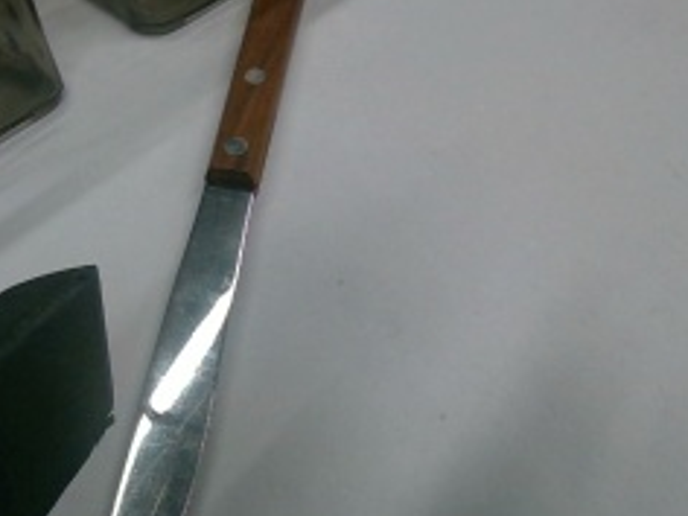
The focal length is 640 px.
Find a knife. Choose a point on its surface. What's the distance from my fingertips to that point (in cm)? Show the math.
Where the fingertips would meet: at (409, 286), depth: about 11.4 cm
Knife: at (176, 397), depth: about 13.3 cm
Forward = object depth - fingertip depth = 13.3 - 11.4 = 1.9 cm
Right of the fingertips: about -4.7 cm
Down from the fingertips: about 2.5 cm
Straight-line distance = sqrt(forward^2 + right^2 + down^2) = sqrt(1.9^2 + (-4.7)^2 + 2.5^2) = 5.7 cm
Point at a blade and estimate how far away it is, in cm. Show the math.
Pixel: (167, 435)
Edges: (147, 386), (212, 403)
Size in the image = sqrt((212 - 147)^2 + (403 - 386)^2) = 67 px
True size: about 1.4 cm
Depth = focal length * true size / size in the image = 640 * 1.4 / 67 = 13.4 cm
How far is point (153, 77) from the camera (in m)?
0.192
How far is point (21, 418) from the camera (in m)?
0.069
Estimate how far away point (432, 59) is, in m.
0.206
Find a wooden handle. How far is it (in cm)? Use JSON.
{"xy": [240, 147], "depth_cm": 16.5}
